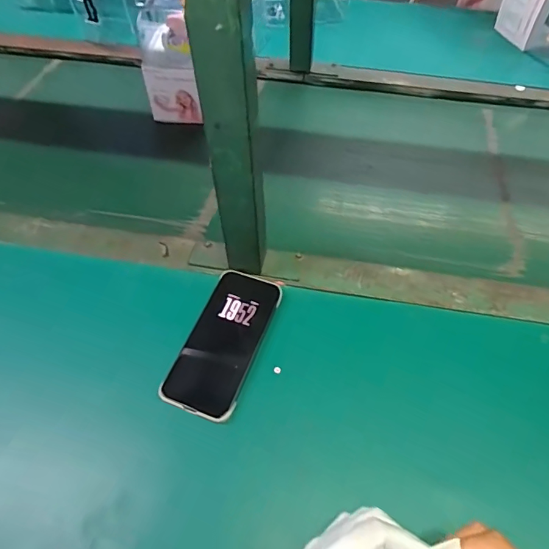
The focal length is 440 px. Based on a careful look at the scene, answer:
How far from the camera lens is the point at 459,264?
1.877ft

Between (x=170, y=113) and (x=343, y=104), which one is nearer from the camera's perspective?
(x=170, y=113)

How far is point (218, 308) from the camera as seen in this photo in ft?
1.642

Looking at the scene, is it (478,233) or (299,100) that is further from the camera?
(299,100)

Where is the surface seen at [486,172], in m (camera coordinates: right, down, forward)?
(0.363, -0.177, 0.719)

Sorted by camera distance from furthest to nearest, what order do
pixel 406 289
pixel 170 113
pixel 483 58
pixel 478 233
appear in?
pixel 483 58, pixel 170 113, pixel 478 233, pixel 406 289

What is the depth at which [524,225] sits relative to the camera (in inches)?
23.16

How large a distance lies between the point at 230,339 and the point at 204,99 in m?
0.253

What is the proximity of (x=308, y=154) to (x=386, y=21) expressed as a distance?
399 mm

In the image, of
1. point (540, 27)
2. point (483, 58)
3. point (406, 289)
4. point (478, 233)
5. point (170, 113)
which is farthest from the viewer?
point (483, 58)

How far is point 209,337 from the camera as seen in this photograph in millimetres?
483

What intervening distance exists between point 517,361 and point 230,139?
0.402m

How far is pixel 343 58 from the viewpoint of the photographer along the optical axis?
895 mm

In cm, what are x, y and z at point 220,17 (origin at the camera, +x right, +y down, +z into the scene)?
(-3.6, -17.3, 27.7)

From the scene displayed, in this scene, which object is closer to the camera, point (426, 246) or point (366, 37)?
point (426, 246)

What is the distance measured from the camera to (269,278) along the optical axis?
0.525m

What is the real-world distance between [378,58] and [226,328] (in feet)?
2.371

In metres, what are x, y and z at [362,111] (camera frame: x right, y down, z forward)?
(0.167, -0.308, 0.785)

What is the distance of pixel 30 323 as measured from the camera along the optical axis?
1.664 ft

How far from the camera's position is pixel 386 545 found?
1.023ft

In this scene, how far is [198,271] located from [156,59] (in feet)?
1.158

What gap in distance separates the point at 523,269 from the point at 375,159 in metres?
0.317

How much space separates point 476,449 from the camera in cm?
52.5
